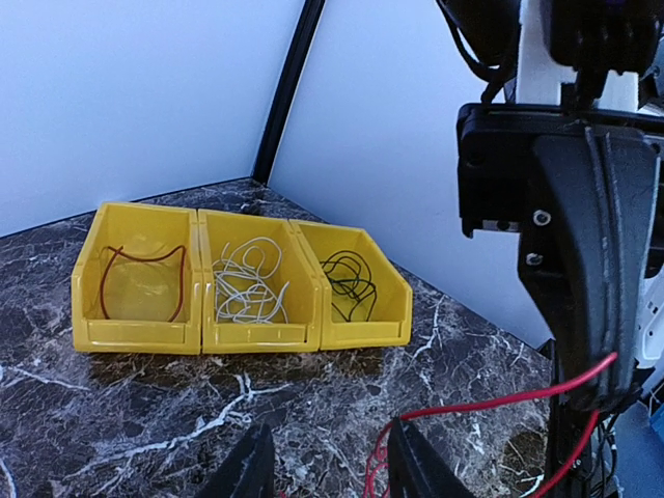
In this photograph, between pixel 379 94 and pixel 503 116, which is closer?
pixel 503 116

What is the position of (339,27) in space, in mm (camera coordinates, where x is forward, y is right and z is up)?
(636, 34, 460)

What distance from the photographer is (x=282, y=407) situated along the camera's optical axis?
12.36 inches

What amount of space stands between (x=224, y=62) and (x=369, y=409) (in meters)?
0.596

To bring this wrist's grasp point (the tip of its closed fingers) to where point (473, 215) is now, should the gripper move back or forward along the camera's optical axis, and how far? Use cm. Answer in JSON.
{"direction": "forward", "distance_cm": 5.2}

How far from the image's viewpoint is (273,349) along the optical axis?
33.5 cm

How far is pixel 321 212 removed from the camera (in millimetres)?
782

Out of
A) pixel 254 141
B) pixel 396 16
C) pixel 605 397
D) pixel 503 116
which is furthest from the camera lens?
pixel 254 141

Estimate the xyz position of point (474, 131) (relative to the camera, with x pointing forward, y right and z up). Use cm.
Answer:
(11.0, 5.2, 4.1)

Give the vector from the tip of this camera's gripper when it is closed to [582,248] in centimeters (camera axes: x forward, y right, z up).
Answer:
(-1.5, 6.7, 5.5)

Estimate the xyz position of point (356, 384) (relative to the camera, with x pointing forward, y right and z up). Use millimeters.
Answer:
(366, 36, -144)

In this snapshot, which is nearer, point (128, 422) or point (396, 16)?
point (128, 422)

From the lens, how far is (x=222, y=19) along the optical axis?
0.504m

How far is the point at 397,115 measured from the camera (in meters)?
0.631

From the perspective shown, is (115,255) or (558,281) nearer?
(558,281)

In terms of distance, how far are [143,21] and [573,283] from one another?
56.7 centimetres

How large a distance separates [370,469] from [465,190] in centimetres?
26.6

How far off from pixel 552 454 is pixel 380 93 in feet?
2.170

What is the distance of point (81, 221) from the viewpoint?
1.432 ft

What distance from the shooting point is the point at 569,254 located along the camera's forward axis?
0.271 feet

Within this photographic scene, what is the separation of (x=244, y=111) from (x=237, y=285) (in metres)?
0.420

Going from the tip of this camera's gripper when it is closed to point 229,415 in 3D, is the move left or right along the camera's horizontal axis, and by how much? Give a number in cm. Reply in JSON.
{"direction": "left", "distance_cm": 8.6}

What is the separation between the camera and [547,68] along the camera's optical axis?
0.099 meters

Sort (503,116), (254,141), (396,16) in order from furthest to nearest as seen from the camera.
(254,141)
(396,16)
(503,116)

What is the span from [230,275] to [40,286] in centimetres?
23.7

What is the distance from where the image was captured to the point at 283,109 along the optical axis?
29.25 inches

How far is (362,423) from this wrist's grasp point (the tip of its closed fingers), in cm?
26.1
